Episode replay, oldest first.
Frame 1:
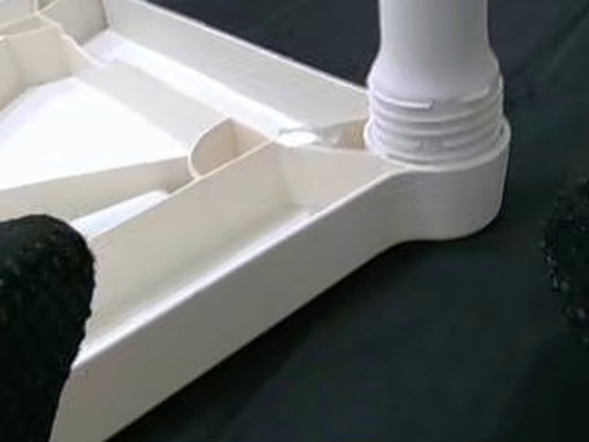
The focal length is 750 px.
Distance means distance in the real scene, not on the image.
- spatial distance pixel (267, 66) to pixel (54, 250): 26.4 centimeters
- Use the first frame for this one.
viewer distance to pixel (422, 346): 22.8 centimeters
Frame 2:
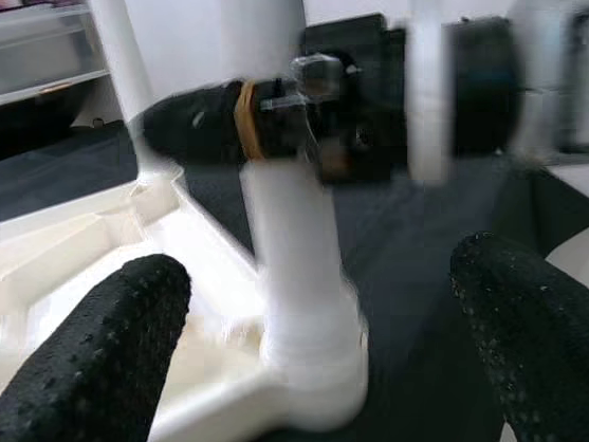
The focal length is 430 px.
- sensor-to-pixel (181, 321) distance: 9.2 centimeters
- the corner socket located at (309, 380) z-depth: 20.5 centimeters
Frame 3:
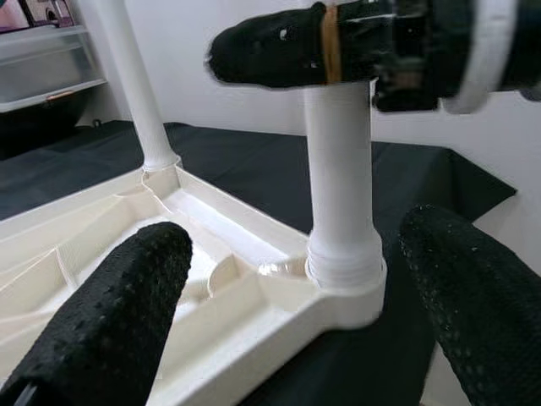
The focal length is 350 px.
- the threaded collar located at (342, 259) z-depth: 22.5 centimeters
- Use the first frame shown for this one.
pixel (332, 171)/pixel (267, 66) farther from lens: pixel (267, 66)
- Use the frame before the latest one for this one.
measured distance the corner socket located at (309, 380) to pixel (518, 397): 14.3 centimeters
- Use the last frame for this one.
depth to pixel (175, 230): 9.3 centimeters
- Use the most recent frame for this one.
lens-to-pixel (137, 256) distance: 7.5 centimeters
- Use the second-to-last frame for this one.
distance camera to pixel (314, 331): 20.6 centimeters
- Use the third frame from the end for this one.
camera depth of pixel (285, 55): 41.6 centimeters
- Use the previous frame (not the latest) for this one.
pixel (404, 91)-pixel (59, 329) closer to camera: pixel (59, 329)
